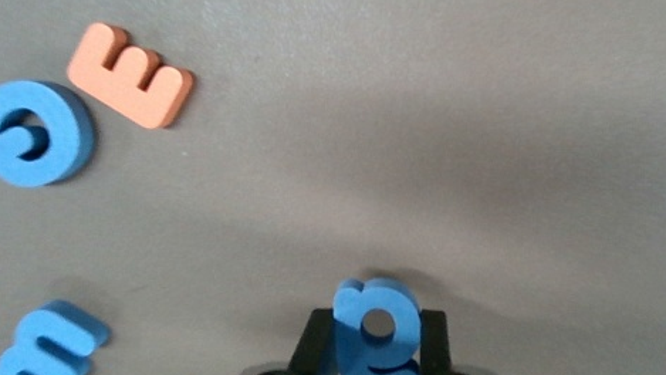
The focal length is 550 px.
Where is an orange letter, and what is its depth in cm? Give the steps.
Pixel: (118, 73)
Opposite edges: (80, 46), (180, 107)
Span in pixels = sqrt((180 - 80)**2 + (107 - 46)**2) = 117 px
True span ~ 3.4 cm
Distance = focal length * true span / span in pixels = 550 * 3.4 / 117 = 16.0 cm
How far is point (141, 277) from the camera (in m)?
0.18
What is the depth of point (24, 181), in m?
0.17
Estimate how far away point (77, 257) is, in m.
0.18
